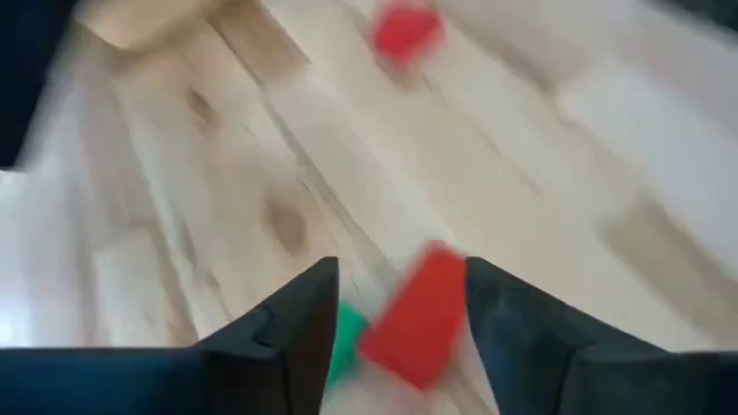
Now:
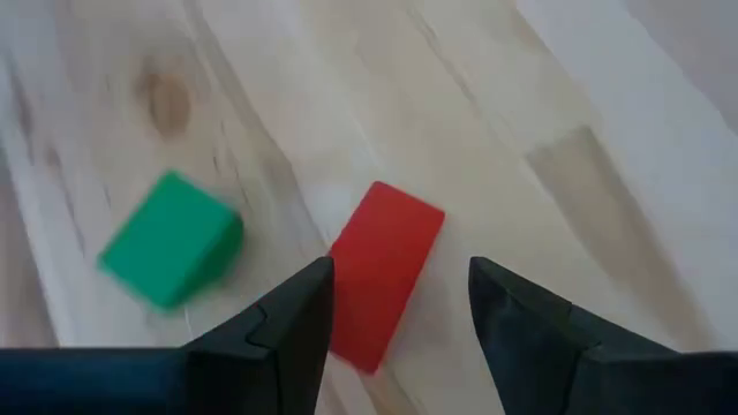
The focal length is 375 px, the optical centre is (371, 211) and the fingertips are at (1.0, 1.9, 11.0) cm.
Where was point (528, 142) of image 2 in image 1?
[593, 213]
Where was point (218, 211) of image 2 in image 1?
[352, 318]
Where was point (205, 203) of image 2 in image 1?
[339, 310]
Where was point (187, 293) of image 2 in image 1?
[332, 384]
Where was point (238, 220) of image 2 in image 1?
[364, 321]
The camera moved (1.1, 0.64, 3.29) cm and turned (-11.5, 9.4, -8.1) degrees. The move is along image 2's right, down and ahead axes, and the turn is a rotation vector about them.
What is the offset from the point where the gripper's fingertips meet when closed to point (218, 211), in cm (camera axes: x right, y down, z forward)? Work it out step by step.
Same point in image 1: (352, 318)
Lens distortion: small
With the camera's turn undone = (352, 318) rotated by (11.5, -9.4, 8.1) degrees = (281, 234)
Disparity in x = 281 − 218 = 63 px
Pixels from centre = 281 − 371 = -90 px
Depth = (focal length × move right − pixels from centre × move ahead) ÷ disparity = (375 × 1.1 − (-90) × 3.29) ÷ 63 = (412.5 − (-296.1)) ÷ 63 = 708.6 ÷ 63 = 11.2 cm
Right of the camera = (x − centre x) × depth ÷ focal length = (218 − 371) × 11.2 ÷ 375 = -4.6 cm
Down from the camera = (y − centre y) × depth ÷ focal length = (211 − 211) × 11.2 ÷ 375 = 0.0 cm
Offset = (right, down, depth) − fingertips = (-4.6, 0.0, 11.2) − (1.0, 1.9, 11.0) = (-5.6, -1.9, 0.2) cm
If I closed now, would that point be between the fingertips? no
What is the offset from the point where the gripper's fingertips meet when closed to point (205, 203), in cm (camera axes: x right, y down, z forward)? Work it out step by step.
Same point in image 1: (339, 310)
Lens distortion: small
With the camera's turn undone = (339, 310) rotated by (11.5, -9.4, 8.1) degrees = (269, 225)
Disparity in x = 269 − 205 = 64 px
Pixels from centre = 269 − 371 = -102 px
Depth = (focal length × move right − pixels from centre × move ahead) ÷ disparity = (375 × 1.1 − (-102) × 3.29) ÷ 64 = (412.5 − (-335.58)) ÷ 64 = 748.08 ÷ 64 = 11.7 cm
Right of the camera = (x − centre x) × depth ÷ focal length = (205 − 371) × 11.7 ÷ 375 = -5.2 cm
Down from the camera = (y − centre y) × depth ÷ focal length = (203 − 211) × 11.7 ÷ 375 = -0.2 cm
Offset = (right, down, depth) − fingertips = (-5.2, -0.2, 11.7) − (1.0, 1.9, 11.0) = (-6.2, -2.1, 0.7) cm
If I closed now, would that point be between the fingertips? no
